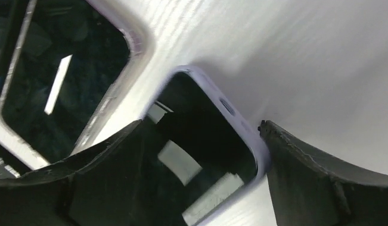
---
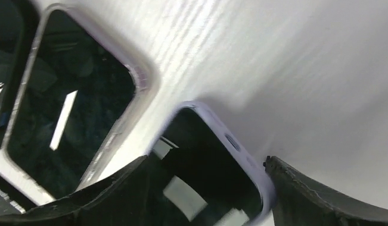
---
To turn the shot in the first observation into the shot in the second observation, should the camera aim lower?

no

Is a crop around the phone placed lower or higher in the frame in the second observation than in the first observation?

lower

